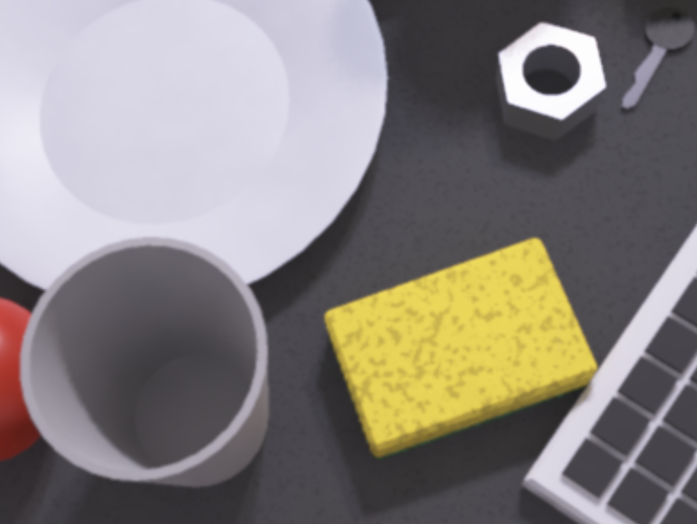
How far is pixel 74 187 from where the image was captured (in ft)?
1.53

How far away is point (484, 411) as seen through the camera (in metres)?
0.40

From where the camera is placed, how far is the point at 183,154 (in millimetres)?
468

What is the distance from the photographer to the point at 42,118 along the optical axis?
1.570ft

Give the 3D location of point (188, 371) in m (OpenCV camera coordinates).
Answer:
(-0.065, 0.044, 0.434)

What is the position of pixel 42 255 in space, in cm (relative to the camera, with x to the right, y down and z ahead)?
(-12.7, -0.3, 44.3)

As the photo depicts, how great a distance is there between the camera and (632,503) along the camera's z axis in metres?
0.39

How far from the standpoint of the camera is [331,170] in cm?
44.9

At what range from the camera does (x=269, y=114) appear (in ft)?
1.55

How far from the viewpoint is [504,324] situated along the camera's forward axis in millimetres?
413
